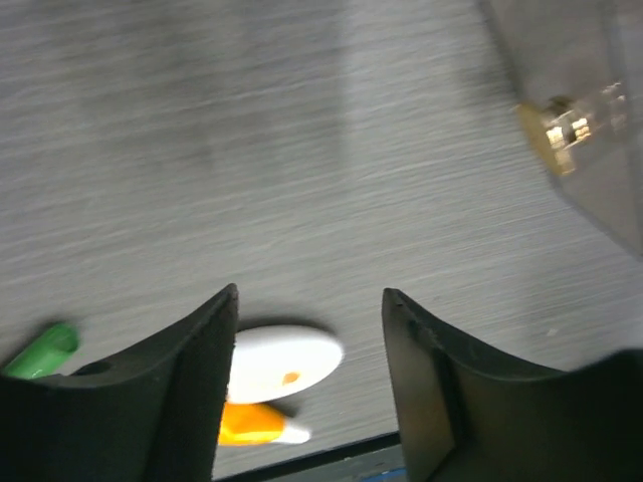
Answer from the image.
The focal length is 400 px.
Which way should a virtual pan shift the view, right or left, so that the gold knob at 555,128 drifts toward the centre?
right
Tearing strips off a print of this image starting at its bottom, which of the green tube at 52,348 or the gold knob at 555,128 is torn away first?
the green tube
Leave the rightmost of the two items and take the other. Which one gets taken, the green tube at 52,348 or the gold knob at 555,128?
the green tube
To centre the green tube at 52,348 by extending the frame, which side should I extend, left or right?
left
